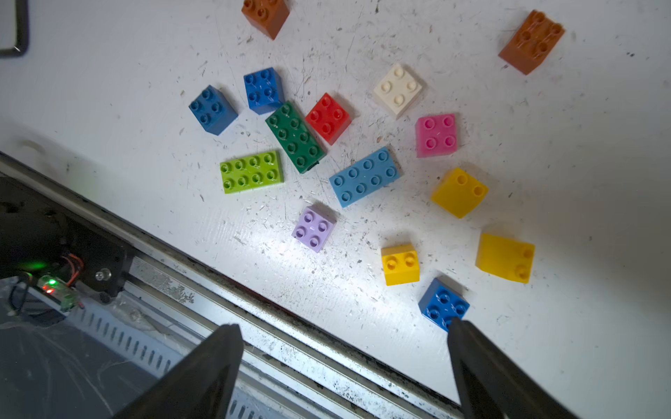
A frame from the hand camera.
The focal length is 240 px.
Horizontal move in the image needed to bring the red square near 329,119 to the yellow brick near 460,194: right.
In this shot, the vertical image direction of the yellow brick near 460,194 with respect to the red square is down.
